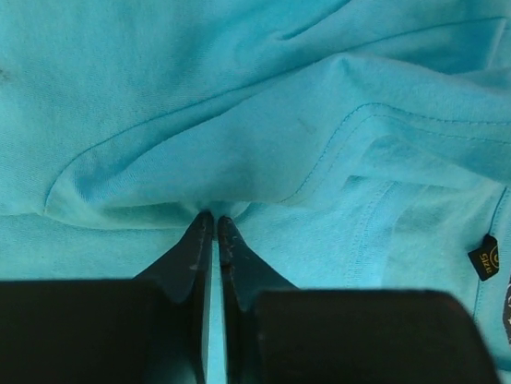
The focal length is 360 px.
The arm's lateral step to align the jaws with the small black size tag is 135 millimetres right.
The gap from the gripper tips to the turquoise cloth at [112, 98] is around 65 millimetres.
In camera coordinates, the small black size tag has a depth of 179 millimetres.
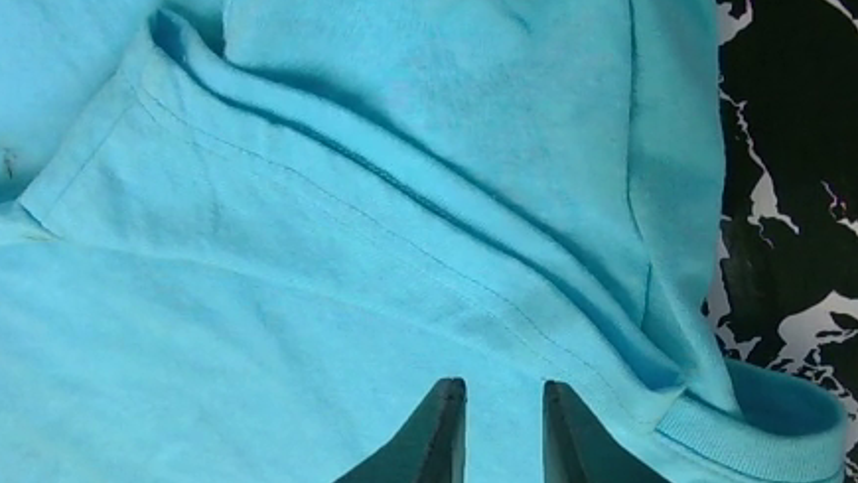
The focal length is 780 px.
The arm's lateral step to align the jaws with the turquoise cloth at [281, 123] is 55 millimetres left.
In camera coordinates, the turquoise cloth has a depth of 192 millimetres.
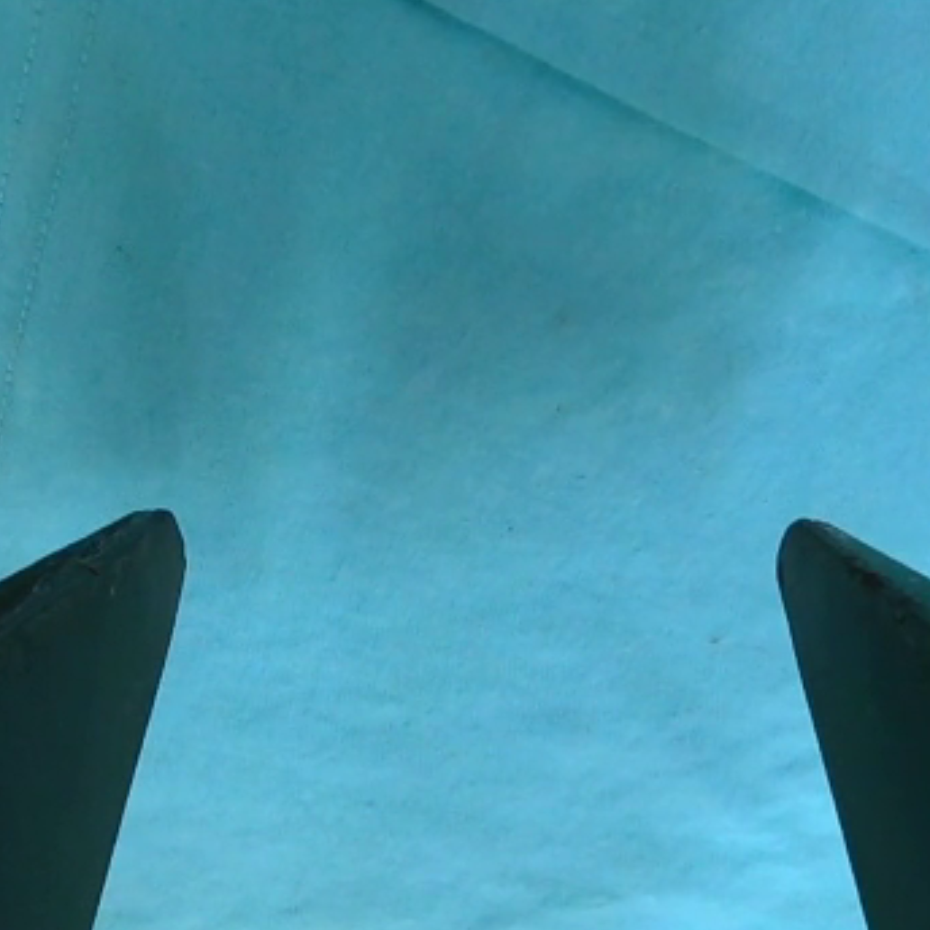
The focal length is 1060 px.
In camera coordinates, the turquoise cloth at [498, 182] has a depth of 153 millimetres.
